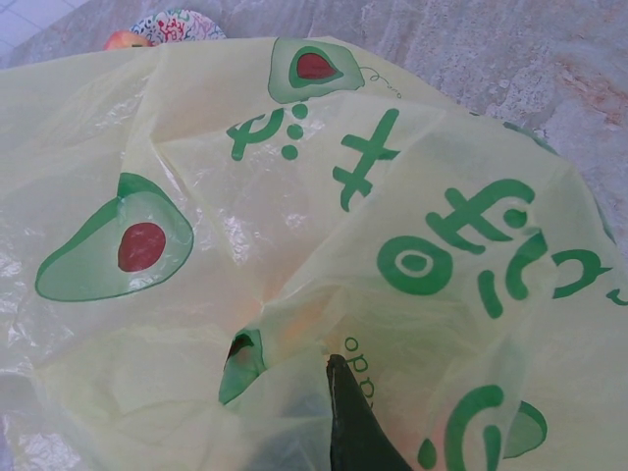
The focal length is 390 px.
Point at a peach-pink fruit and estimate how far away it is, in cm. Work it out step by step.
Position in the image: (126, 40)
Opposite edges: (107, 40), (145, 37)
Apparent size = sqrt((145 - 107)^2 + (40 - 37)^2) = 38 px
Actual size: about 3.4 cm
Distance from the camera = focal length * actual size / apparent size = 390 * 3.4 / 38 = 34.9 cm
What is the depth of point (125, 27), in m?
0.448
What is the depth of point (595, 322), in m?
0.191
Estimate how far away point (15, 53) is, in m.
0.569
